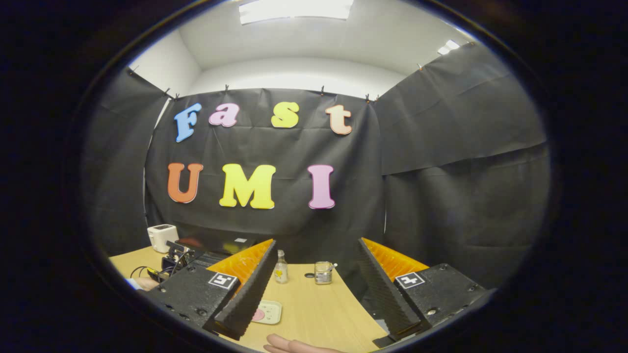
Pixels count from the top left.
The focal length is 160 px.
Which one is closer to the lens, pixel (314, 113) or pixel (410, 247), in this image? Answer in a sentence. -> Pixel (410, 247) is closest.
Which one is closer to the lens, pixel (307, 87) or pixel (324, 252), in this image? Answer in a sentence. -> Pixel (324, 252) is closest.
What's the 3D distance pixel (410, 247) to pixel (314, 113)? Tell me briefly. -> Approximately 1.197 metres.
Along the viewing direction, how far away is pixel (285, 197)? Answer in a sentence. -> It's 0.944 metres away.
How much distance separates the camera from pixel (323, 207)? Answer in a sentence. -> I'd say 0.950 metres.
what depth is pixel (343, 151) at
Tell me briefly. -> About 1.026 metres.
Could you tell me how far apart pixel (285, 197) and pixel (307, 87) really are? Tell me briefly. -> roughly 1.067 metres
